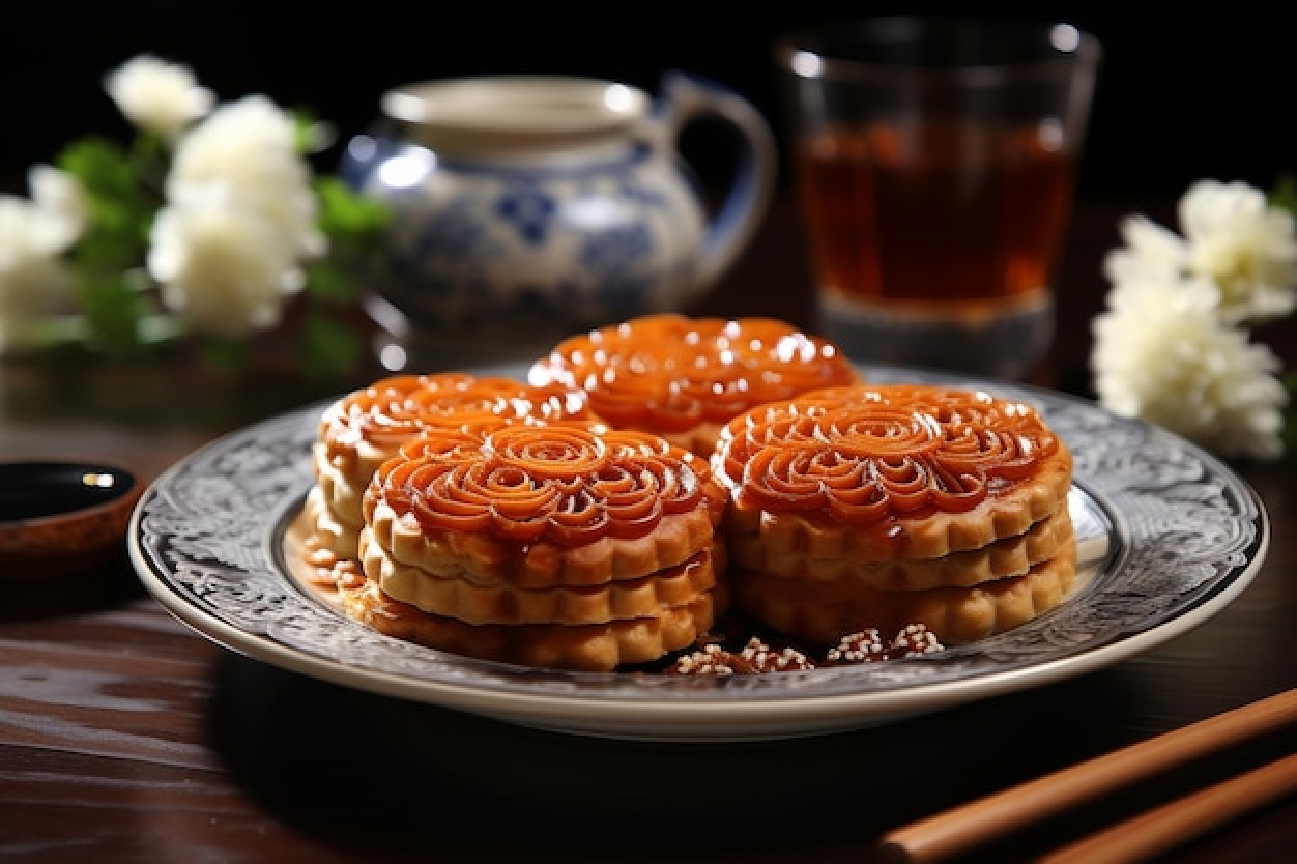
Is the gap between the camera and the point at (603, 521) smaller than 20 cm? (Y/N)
N.
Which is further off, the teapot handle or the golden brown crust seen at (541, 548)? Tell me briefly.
the teapot handle
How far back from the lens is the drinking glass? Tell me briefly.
Roughly 75.6 cm from the viewpoint.
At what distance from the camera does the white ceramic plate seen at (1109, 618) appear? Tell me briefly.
55.5 cm.
